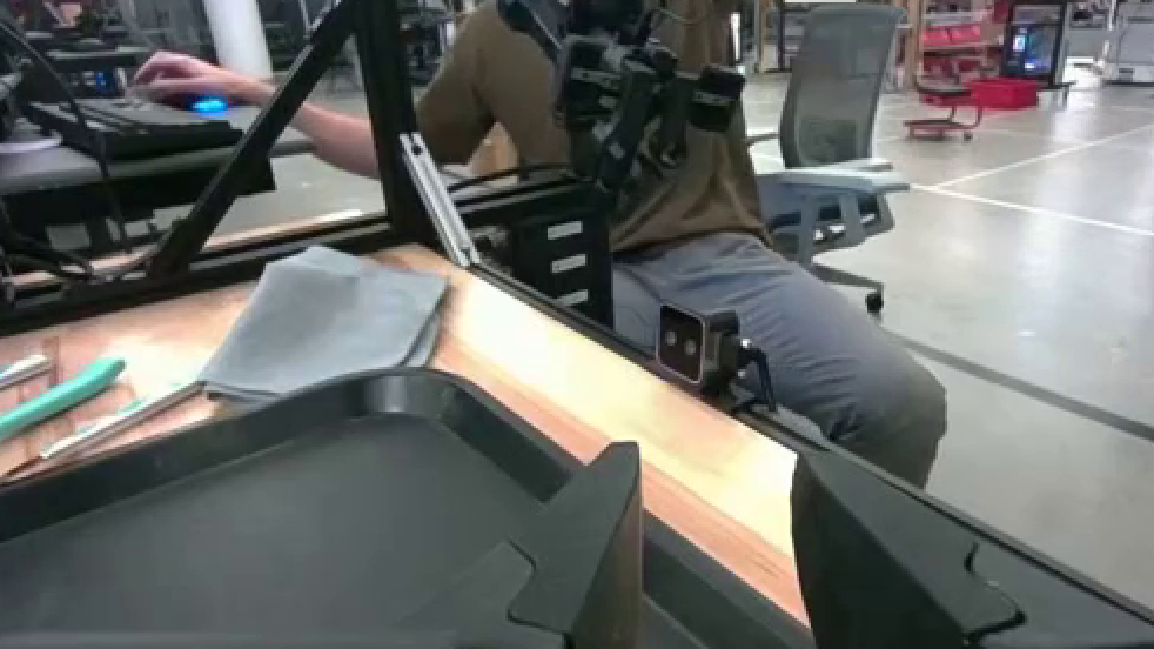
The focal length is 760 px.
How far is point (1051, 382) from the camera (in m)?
1.95
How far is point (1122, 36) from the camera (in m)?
4.81
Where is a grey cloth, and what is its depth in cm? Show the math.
Location: (341, 313)
Edge pixels: (227, 336), (443, 289)
Size in pixels = √((443 - 227)² + (336 - 289)²) = 221 px
Real size ≈ 15.8 cm
Depth = focal length · real size / size in pixels = 760 · 15.8 / 221 = 54.3 cm
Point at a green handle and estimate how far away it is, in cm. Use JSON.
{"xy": [81, 386], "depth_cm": 49.5}
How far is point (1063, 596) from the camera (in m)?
0.06
